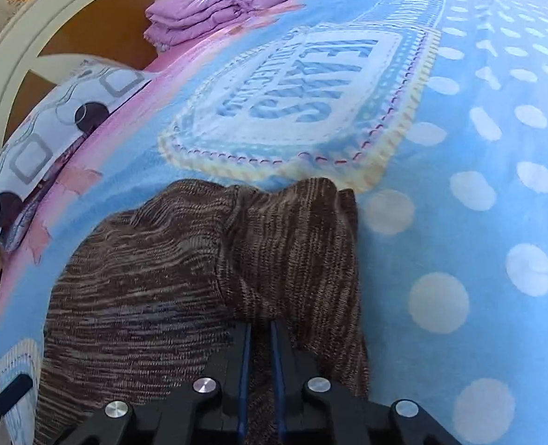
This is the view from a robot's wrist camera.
What's the depth of the surface at <237, 68> in this frame in inches?
=> ~14.8 inches
From the camera's point of view, how much farther is the surface at <455, 383> than the surface at <152, 407> in inches?
=> ~1.0 inches
How far off is the brown garment @ <173, 270> from whoever took this picture in inches?
=> ~5.0 inches
